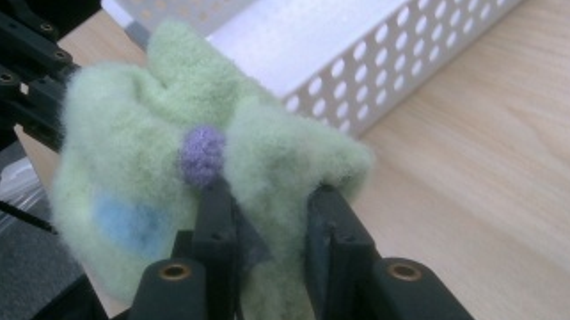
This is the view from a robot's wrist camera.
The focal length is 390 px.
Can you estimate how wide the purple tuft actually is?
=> In reality, the purple tuft is 1.0 centimetres wide.
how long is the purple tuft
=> Lengthwise, the purple tuft comes in at around 1.5 centimetres.
